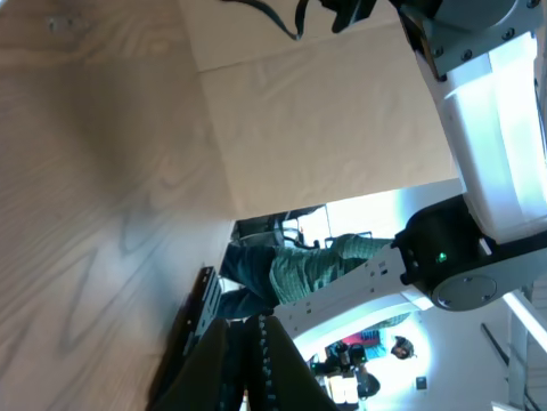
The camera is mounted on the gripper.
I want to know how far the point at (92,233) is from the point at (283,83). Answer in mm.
674
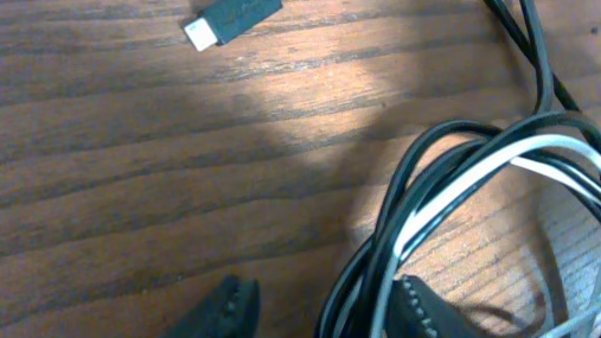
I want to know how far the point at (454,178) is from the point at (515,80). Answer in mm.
75
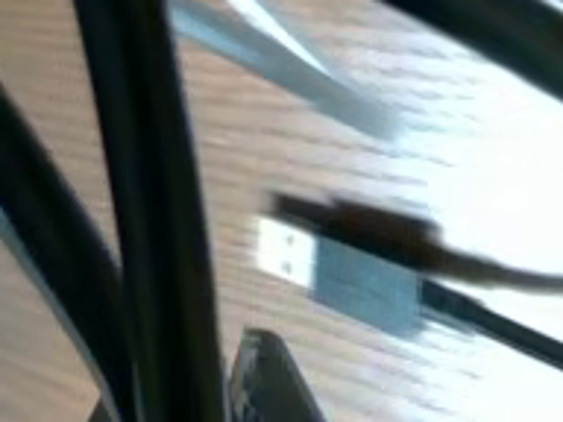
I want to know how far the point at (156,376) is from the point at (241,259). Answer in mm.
127
